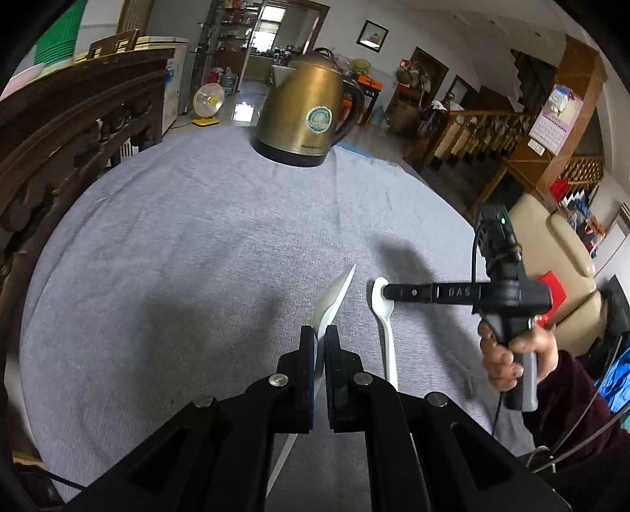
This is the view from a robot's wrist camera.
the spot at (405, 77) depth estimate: 321 centimetres
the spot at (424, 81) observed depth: 330 centimetres
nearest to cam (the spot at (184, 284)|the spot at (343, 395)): the spot at (343, 395)
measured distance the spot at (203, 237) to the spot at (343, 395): 23 centimetres
